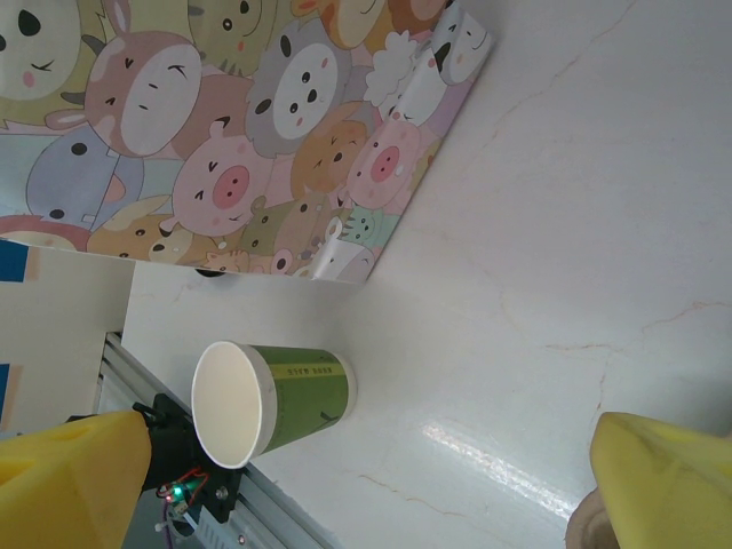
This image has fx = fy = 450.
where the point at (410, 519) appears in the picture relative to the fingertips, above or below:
below
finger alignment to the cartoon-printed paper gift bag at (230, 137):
left by 7.1 cm / up by 3.2 cm
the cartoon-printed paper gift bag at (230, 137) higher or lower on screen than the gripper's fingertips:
higher
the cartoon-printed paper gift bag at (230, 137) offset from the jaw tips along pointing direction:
16.5 cm
